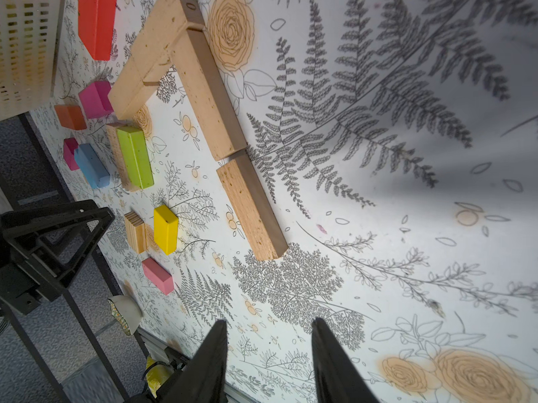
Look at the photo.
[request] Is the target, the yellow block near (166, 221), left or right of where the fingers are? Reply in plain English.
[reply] Going by the photo, left.
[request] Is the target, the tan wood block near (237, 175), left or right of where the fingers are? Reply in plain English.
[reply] Going by the photo, left.
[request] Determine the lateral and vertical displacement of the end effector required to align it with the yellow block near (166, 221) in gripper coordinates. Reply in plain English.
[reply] The alignment correction needed for the yellow block near (166, 221) in the gripper's own frame is 117 mm left and 46 mm down.
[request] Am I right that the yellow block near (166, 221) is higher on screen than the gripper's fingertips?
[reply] Yes.
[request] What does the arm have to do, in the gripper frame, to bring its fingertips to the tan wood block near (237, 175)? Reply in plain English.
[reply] You'd move 22 mm left, 32 mm up and 91 mm forward.
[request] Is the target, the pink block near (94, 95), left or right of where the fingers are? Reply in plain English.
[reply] Going by the photo, left.
